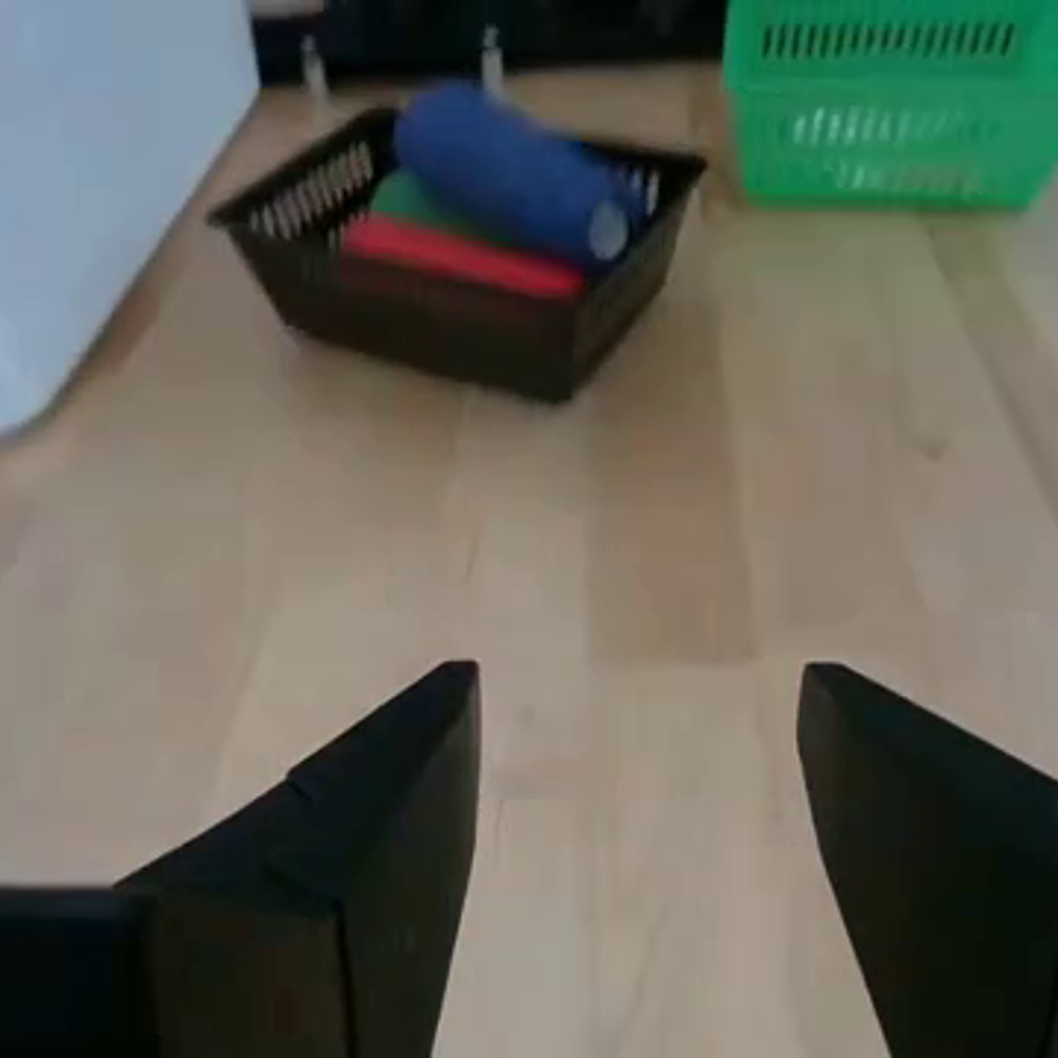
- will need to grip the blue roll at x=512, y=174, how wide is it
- 3.9 centimeters
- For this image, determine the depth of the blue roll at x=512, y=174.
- 33.2 centimeters
